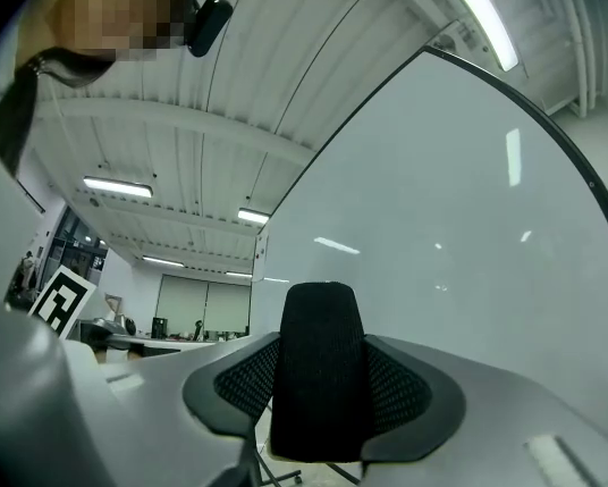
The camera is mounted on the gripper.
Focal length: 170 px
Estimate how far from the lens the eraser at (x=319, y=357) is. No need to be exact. 9 cm.
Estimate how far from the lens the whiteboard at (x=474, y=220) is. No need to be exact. 13 cm.
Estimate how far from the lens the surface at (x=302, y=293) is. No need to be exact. 12 cm.
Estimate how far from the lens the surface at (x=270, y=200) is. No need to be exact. 248 cm.
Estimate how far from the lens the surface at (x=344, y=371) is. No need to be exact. 9 cm.
